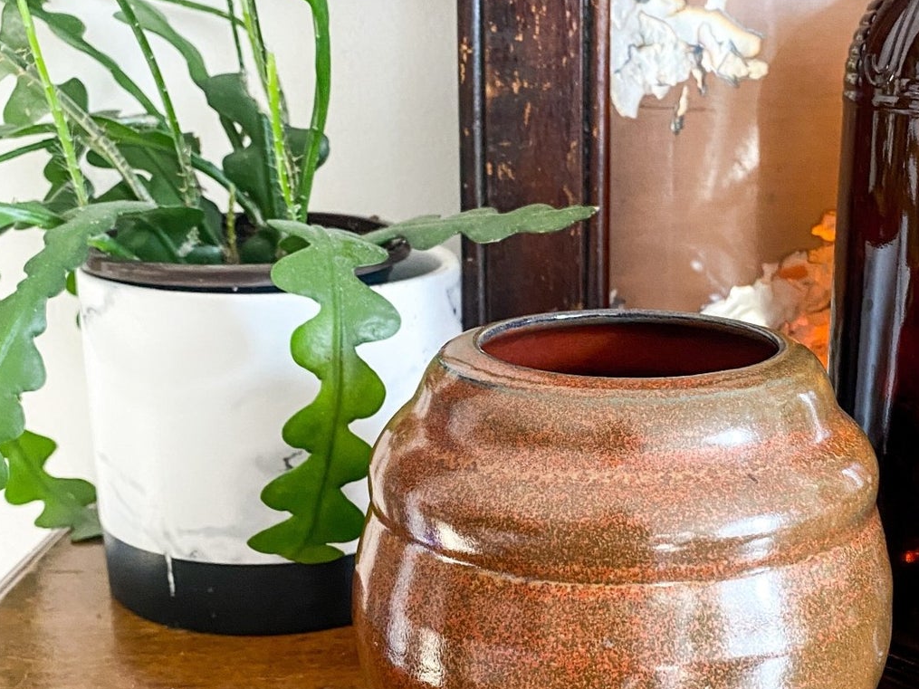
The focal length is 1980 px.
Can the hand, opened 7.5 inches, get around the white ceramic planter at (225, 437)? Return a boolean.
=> true
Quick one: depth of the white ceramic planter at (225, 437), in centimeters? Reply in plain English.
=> The white ceramic planter at (225, 437) has a depth from the camera of 57.7 centimeters.
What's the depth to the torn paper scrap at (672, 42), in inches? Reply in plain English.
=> Seen from the camera, the torn paper scrap at (672, 42) lies at a depth of 25.0 inches.
